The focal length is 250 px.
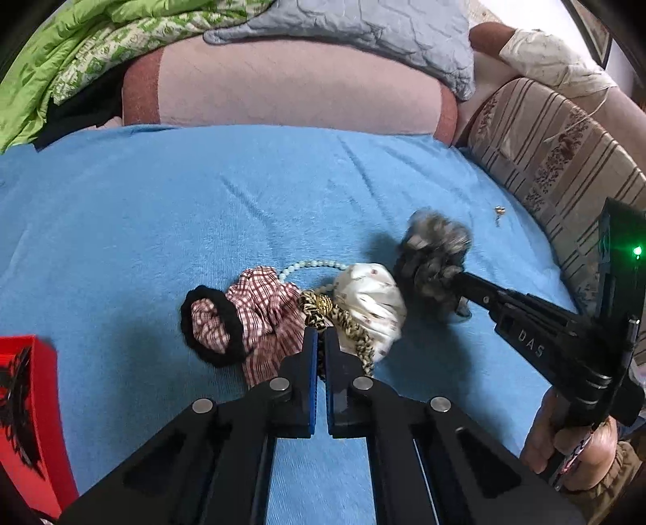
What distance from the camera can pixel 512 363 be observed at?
8.08 inches

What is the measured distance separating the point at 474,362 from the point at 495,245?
0.724ft

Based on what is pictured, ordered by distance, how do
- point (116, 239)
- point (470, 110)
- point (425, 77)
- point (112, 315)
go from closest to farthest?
1. point (112, 315)
2. point (116, 239)
3. point (425, 77)
4. point (470, 110)

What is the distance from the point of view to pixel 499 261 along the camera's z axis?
0.995ft

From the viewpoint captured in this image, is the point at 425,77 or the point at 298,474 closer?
the point at 298,474

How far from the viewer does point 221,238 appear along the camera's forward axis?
0.705 feet

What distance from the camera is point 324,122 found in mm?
437

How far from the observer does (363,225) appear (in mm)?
271

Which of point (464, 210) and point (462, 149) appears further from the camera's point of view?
point (462, 149)

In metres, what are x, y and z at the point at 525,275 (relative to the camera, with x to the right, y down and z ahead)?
(0.334, 0.008, 0.307)

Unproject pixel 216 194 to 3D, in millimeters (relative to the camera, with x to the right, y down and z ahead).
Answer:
(-115, -83, 247)

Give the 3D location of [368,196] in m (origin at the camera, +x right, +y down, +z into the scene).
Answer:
(0.061, -0.095, 0.306)

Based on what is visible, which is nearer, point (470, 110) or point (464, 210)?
point (464, 210)

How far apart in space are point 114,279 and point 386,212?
0.994 feet

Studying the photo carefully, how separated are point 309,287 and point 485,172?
61.5 cm

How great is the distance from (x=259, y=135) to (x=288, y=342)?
338 millimetres

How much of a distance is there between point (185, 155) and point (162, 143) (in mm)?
68

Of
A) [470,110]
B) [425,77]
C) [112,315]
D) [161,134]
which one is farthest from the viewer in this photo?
[470,110]

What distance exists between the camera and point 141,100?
28.3 centimetres

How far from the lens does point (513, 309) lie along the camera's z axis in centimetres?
9.9

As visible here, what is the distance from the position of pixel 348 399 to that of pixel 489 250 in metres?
0.344

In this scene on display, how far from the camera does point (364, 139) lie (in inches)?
16.56

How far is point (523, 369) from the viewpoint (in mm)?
202
